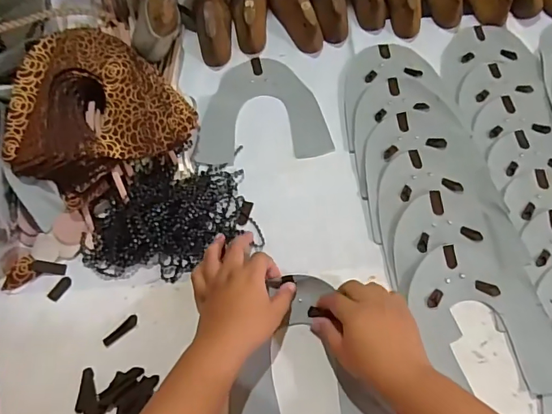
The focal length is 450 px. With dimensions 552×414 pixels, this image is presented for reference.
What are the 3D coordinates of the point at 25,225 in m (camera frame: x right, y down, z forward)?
(-0.284, 0.021, 0.511)

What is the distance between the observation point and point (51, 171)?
0.47 meters

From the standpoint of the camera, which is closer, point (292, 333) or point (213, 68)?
point (292, 333)

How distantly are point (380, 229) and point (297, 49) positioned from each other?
0.29 m

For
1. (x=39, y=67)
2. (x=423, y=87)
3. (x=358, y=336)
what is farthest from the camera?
(x=423, y=87)

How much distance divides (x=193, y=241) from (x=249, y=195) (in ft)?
0.28

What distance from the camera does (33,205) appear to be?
48.7cm

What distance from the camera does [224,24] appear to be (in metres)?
0.62

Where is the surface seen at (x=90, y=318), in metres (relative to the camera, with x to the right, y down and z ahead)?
(-0.195, 0.116, 0.472)

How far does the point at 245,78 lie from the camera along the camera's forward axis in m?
0.61

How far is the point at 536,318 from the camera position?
18.18 inches

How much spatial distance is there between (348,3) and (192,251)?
42.9 cm

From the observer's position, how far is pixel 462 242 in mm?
498

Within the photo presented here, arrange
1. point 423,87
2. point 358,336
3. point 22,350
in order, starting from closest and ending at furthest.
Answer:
point 358,336 → point 22,350 → point 423,87

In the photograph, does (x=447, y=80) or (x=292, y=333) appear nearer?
(x=292, y=333)

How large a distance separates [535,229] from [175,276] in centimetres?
40.3

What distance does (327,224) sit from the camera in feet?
1.71

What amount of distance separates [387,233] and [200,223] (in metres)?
0.21

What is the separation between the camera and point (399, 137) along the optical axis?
562 mm

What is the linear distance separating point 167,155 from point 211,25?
188mm

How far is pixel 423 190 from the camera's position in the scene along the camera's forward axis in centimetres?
52.4

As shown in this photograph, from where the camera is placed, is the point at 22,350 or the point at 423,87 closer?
the point at 22,350

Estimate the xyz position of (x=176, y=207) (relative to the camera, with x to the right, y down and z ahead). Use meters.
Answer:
(-0.110, 0.000, 0.498)
